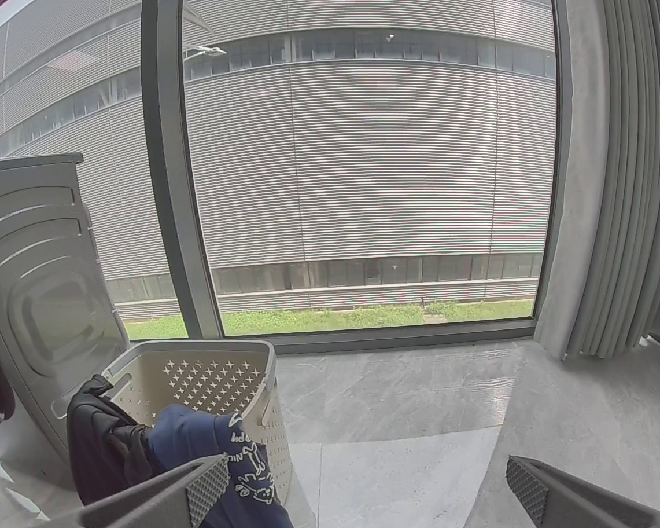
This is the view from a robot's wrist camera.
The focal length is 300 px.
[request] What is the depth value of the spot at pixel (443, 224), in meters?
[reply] 1.125
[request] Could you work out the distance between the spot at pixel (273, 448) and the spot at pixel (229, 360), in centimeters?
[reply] 21.9
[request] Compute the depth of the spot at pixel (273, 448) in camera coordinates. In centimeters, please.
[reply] 52.2
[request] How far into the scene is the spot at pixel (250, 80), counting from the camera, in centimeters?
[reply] 99.4
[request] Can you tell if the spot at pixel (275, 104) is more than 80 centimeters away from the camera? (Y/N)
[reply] Y
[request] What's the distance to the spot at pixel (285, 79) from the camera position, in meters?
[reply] 0.992
